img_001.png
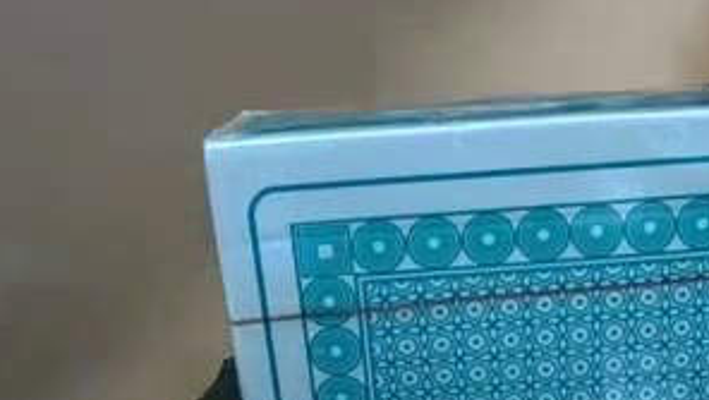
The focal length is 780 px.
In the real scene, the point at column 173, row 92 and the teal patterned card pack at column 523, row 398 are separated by 9.0 in, point to point.
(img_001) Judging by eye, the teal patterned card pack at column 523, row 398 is 3.3 in from the camera.
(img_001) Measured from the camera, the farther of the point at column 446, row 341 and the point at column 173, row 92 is the point at column 173, row 92.
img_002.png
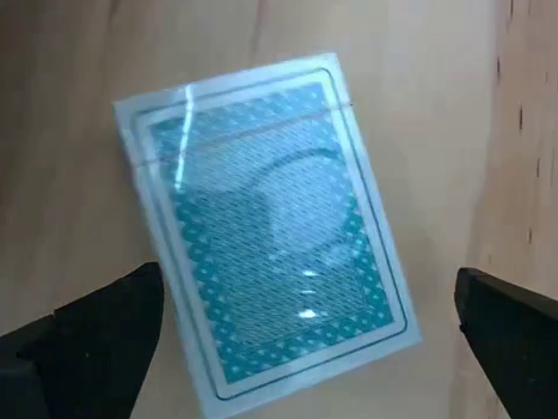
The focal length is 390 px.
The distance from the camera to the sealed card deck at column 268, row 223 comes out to 4.1 in.
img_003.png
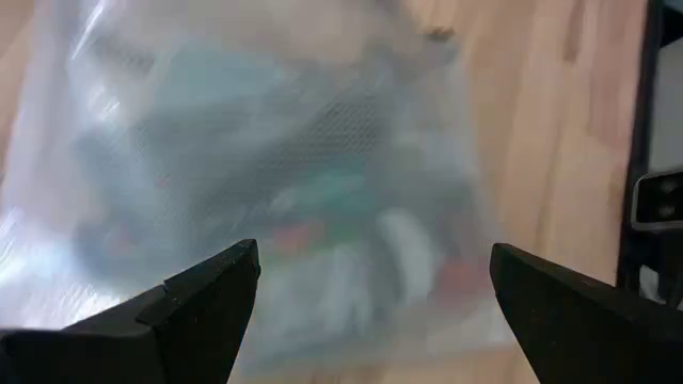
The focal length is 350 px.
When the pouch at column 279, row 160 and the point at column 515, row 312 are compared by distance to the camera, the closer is the point at column 515, row 312.
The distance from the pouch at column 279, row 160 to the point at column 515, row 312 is 6.4 in.
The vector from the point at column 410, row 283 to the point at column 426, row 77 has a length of 5.9 in.
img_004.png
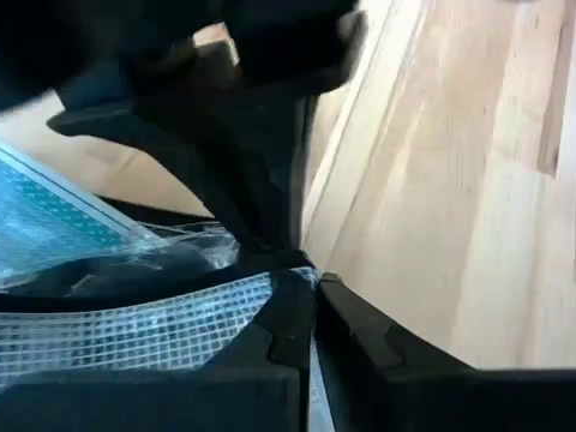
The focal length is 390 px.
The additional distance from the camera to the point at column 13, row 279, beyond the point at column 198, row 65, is 2.3 in.
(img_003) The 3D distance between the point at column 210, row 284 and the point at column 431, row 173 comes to 7.4 in.
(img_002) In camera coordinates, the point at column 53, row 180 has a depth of 4.4 in.
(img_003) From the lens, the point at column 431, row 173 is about 9.4 in away.
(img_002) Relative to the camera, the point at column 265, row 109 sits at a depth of 4.2 in.
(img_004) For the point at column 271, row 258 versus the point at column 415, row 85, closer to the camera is the point at column 271, row 258.
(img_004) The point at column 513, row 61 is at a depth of 10.3 in.
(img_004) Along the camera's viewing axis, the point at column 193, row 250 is 6.8 in out.
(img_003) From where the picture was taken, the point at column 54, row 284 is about 7.0 in away.
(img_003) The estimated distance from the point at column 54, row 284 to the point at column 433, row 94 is 10.1 in.
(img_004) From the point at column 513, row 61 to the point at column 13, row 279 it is 12.2 in.
